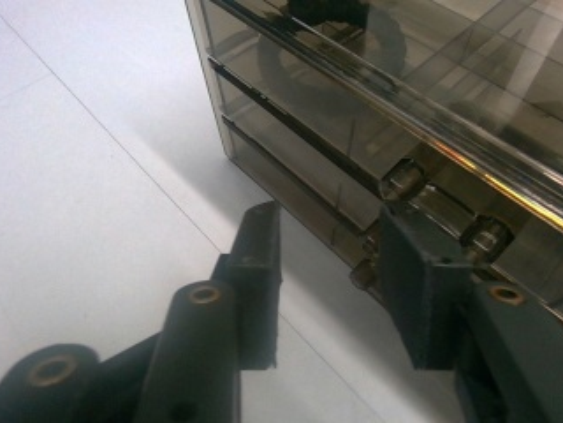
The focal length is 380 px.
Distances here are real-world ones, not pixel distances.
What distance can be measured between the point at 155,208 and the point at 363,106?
0.14m

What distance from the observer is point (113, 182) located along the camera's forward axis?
0.22 metres

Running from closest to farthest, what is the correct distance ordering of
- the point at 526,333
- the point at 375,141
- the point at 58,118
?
the point at 526,333, the point at 375,141, the point at 58,118

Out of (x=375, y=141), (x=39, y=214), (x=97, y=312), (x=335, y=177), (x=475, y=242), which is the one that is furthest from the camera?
(x=39, y=214)

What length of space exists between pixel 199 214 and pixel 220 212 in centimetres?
1.1

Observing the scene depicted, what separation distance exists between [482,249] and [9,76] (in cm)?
31.0

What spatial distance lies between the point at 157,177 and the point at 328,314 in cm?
12.1

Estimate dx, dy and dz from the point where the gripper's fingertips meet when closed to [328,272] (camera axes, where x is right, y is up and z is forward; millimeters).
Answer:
(9, -23, 72)

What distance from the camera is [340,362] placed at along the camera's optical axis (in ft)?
0.54

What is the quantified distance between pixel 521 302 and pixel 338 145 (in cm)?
7.9

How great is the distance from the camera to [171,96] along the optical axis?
249 millimetres

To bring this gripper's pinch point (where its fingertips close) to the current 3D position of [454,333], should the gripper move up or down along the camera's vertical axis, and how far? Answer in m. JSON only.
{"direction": "down", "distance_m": 0.017}

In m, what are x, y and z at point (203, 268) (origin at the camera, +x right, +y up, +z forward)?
(-0.038, -0.028, 0.188)

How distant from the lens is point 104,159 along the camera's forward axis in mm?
226

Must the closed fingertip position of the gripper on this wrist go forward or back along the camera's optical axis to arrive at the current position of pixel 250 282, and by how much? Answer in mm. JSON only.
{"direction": "back", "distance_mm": 36}

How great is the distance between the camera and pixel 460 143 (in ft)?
0.29

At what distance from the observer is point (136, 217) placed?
20.5cm

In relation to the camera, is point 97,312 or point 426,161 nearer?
point 426,161

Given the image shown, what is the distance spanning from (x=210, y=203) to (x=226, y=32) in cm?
9.3

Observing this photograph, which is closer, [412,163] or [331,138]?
[412,163]

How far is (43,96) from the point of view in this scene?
255 mm

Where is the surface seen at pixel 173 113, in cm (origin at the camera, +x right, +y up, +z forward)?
(-6.7, 6.1, 24.2)

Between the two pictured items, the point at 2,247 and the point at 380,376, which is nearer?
the point at 380,376

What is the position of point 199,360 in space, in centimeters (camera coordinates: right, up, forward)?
(-1.2, -2.2, 5.6)

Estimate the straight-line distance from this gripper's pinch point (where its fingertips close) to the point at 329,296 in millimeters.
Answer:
75

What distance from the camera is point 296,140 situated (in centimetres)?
14.9

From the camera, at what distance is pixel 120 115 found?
0.798 ft
